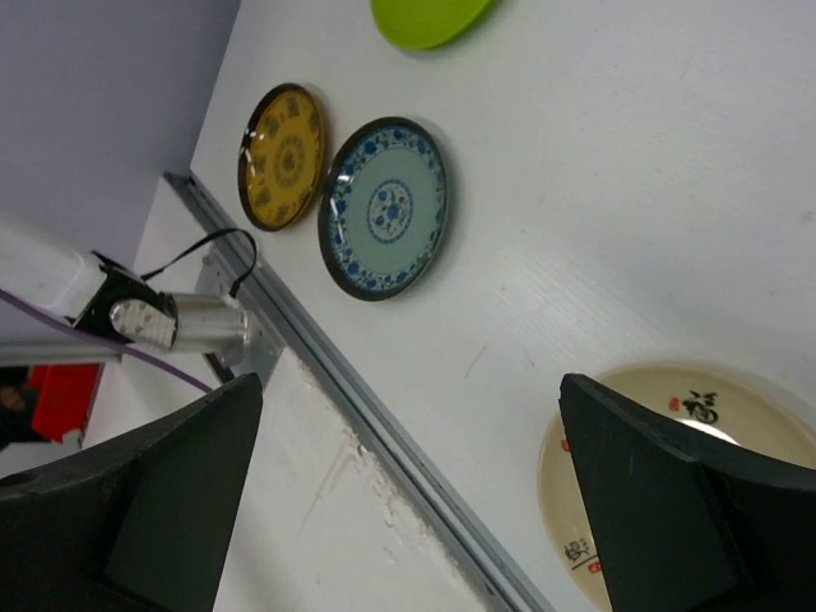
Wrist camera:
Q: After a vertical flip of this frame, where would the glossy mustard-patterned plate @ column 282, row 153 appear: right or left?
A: left
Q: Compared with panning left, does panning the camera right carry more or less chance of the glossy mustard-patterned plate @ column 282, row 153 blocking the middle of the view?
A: less
